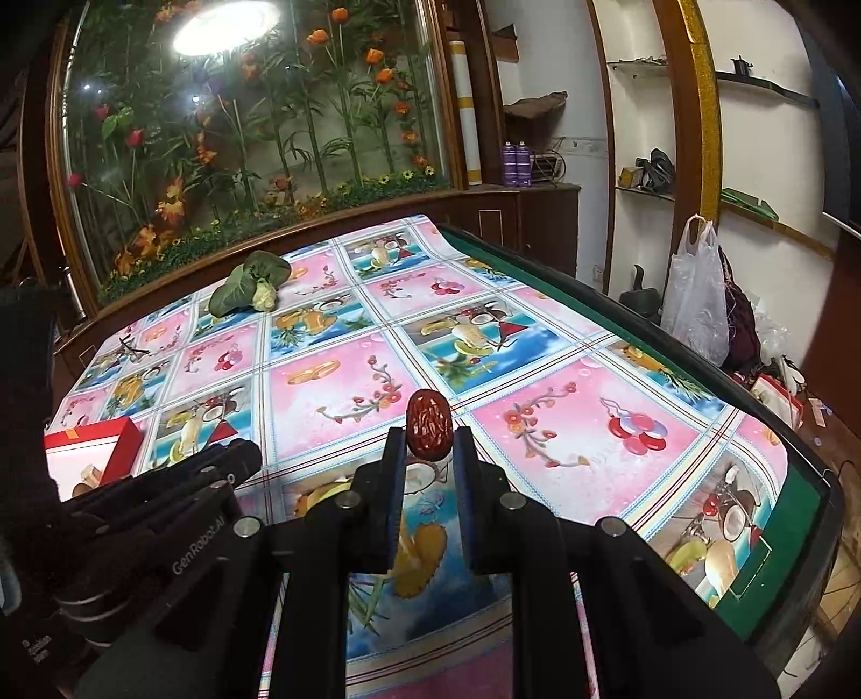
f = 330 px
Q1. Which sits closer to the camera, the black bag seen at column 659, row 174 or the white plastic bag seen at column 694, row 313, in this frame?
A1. white plastic bag

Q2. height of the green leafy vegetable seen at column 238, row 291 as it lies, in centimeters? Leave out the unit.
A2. 5.6

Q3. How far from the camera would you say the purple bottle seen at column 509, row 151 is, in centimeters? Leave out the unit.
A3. 120.3

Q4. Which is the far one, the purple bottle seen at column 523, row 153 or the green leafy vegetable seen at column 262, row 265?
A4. purple bottle

